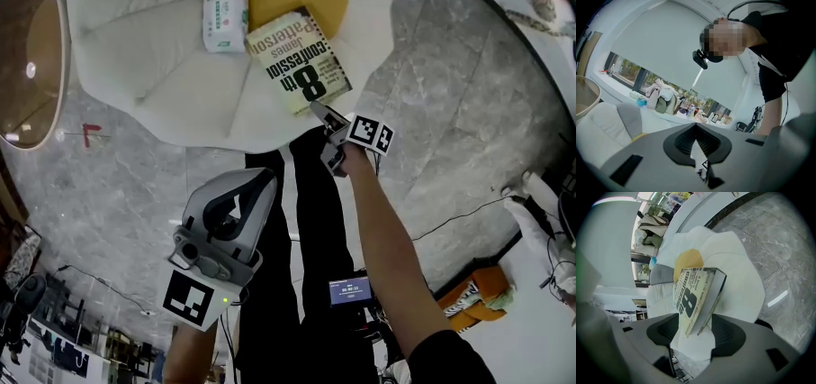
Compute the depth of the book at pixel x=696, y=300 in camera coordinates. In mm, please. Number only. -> 113
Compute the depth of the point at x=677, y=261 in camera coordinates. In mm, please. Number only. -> 440
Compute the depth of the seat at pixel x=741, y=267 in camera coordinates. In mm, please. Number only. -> 111
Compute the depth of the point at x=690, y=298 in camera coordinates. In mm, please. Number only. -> 137
